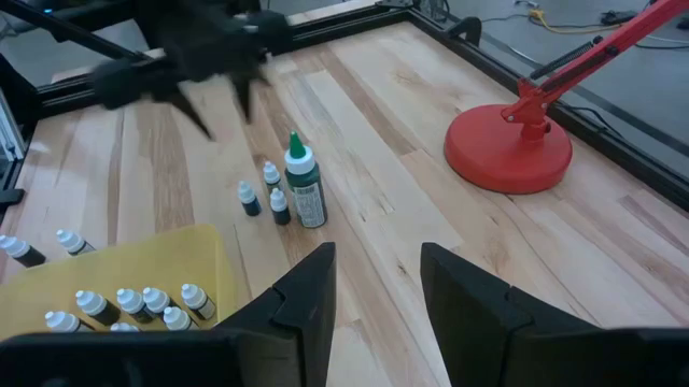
farther from viewpoint the surface at column 395, row 309 vs the surface at column 436, row 219: surface at column 436, row 219
distance camera to the surface at column 463, row 71 (inches): 23.2
distance camera to the surface at column 88, row 185 (inches): 18.7
